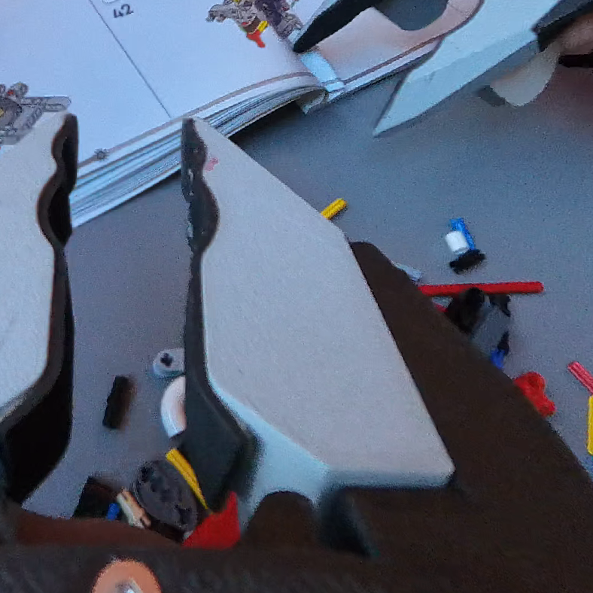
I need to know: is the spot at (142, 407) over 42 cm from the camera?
no
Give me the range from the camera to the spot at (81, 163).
around 22.8 cm
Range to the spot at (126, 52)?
around 25.1 cm
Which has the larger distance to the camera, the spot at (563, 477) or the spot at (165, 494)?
the spot at (165, 494)
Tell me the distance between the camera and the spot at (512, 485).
around 7.5 cm
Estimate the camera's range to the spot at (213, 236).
around 9.5 cm
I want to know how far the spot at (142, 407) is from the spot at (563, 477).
around 15.3 cm
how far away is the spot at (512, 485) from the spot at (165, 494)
around 14.4 cm
